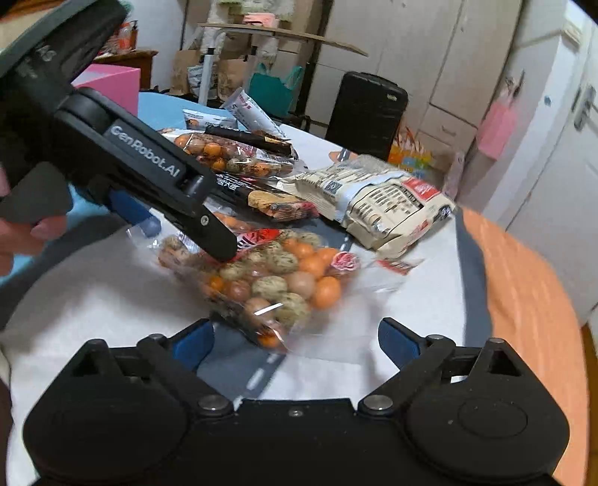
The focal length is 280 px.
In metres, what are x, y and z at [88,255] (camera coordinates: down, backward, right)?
(-0.004, -0.178, -0.165)

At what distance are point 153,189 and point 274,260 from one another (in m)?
0.08

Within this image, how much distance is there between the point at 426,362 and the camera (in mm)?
72

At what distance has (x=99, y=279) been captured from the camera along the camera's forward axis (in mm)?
166

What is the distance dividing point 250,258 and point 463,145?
70.26 inches

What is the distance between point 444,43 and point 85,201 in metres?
1.77

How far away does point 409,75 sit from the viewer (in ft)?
4.09

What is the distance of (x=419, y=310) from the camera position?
0.676 feet

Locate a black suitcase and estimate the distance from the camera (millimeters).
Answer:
(366, 112), 1289 millimeters

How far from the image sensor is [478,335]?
0.641ft

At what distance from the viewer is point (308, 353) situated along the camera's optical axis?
0.15 m

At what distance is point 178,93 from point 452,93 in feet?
5.70

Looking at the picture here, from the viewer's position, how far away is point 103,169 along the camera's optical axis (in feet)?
0.32

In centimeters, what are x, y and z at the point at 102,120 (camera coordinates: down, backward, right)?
(-5.5, -8.0, -7.6)

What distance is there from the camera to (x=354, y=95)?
1246 millimetres

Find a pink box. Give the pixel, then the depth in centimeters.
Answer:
[112, 90], 26.8 centimeters

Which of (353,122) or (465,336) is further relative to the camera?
(353,122)

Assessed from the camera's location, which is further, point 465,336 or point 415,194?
point 415,194

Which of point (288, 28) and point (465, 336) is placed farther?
point (288, 28)
